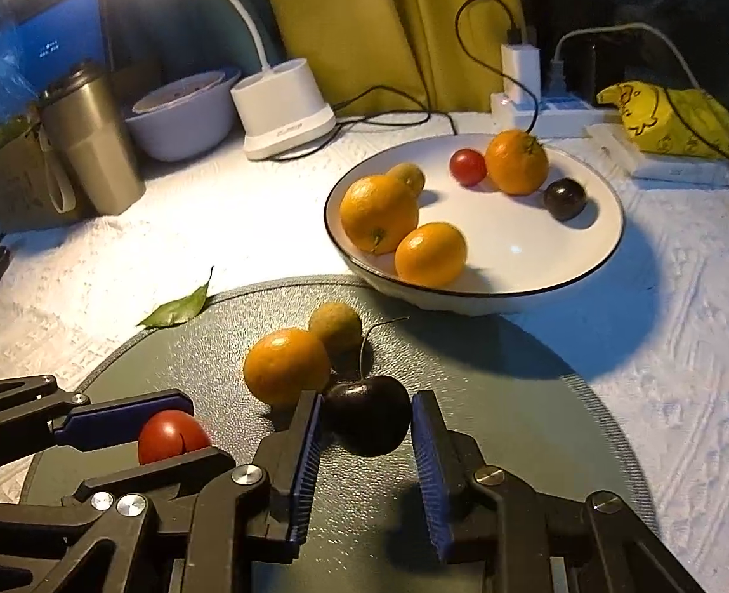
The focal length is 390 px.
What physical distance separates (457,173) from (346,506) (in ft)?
0.721

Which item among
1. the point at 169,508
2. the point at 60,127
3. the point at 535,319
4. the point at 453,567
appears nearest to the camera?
the point at 169,508

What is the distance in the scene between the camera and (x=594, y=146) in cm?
28.8

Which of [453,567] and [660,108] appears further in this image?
[660,108]

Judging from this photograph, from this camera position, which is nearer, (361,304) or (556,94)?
(361,304)

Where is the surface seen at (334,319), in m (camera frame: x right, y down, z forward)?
(-0.013, 0.010, 0.173)

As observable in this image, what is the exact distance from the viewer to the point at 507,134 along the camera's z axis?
0.230 m

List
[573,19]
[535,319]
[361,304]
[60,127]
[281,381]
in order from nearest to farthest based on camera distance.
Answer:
1. [281,381]
2. [535,319]
3. [361,304]
4. [60,127]
5. [573,19]

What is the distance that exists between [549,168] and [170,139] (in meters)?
0.381

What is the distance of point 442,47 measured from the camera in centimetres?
33.9

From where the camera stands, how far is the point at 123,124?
323 millimetres

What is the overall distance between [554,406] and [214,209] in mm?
299

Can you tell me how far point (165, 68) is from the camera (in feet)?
1.447

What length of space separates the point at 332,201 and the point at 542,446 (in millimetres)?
177

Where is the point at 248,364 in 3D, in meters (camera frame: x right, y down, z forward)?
(-0.049, 0.029, 0.159)

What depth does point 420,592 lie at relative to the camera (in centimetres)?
10.6

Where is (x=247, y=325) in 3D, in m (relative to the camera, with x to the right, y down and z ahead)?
(-0.065, 0.016, 0.211)

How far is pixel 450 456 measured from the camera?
3.34 inches

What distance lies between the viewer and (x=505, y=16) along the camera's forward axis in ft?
0.946

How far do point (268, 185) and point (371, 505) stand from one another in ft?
0.919

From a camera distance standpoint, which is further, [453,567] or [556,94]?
[556,94]

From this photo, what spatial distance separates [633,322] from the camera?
0.166m

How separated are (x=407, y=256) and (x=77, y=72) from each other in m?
0.365
